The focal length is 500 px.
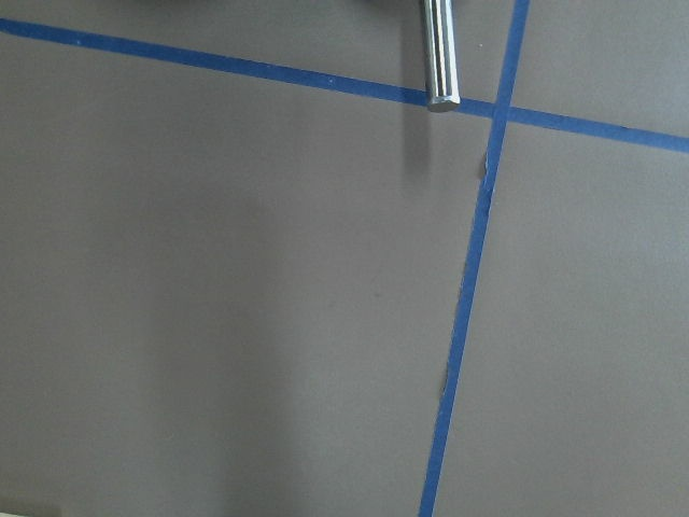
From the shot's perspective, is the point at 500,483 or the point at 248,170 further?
the point at 500,483

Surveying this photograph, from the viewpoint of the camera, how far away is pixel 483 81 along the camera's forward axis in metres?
0.339

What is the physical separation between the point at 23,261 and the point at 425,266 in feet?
0.913

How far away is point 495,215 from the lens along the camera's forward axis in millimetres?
347

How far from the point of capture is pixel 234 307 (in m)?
0.348

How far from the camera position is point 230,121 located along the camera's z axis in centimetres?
33.8

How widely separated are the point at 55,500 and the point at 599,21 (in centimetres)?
50.8

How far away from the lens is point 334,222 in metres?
0.345

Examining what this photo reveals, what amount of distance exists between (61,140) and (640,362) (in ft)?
1.422

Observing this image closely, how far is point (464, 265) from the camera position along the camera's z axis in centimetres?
35.0

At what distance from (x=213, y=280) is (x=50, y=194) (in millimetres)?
125

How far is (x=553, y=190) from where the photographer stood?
347 millimetres

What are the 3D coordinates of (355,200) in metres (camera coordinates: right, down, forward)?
(0.007, -0.039, 0.344)

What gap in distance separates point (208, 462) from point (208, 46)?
11.39 inches

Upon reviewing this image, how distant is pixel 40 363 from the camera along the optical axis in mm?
348

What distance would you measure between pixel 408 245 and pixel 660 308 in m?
0.187

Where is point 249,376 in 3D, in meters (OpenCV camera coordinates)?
(-0.068, 0.085, 0.353)

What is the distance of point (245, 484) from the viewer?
1.178 ft

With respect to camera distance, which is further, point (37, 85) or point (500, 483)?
point (500, 483)

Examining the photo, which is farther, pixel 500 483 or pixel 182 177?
pixel 500 483

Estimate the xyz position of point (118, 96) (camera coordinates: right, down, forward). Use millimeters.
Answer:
(-153, -108, 335)
